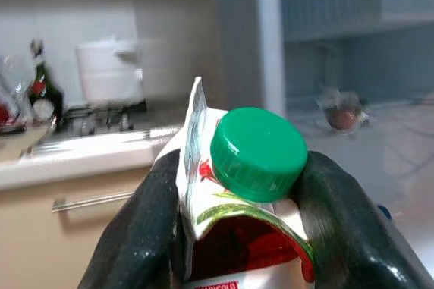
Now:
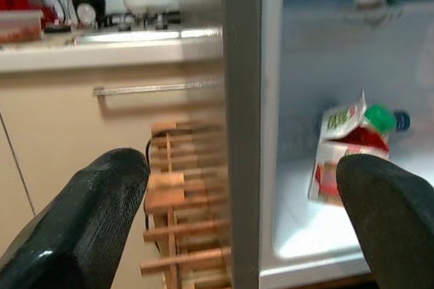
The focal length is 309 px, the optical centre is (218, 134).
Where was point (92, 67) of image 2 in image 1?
[53, 179]
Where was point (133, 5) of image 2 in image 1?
[94, 100]
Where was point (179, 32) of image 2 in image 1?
[147, 132]
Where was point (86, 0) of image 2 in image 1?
[43, 96]
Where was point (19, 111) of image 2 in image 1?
out of view
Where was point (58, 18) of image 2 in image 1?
[11, 116]
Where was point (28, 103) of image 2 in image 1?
out of view
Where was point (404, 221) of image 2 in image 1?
on the gripper
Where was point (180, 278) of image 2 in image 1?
out of view
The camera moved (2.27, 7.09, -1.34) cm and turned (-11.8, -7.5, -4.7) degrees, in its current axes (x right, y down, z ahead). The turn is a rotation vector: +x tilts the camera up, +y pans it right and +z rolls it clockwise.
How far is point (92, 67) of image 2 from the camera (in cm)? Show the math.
Match in image 1: (53, 179)
Lens distortion: small
With the camera's turn undone = (53, 179) rotated by (11.8, 7.5, 4.7) degrees = (102, 103)
Shift in y = 103 - 67 = 36 px
Pixels from centre = 103 - 134 = -31 px
Depth = (focal length * move down - pixels from centre * move ahead) / shift = (309 * 7.09 - (-31) * (-1.34)) / 36 = (2190.81 - 41.54) / 36 = 2149.27 / 36 = 59.7 cm
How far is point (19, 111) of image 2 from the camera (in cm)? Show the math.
Match in image 1: out of view, so can't triangulate
Depth ≈ 60.0 cm
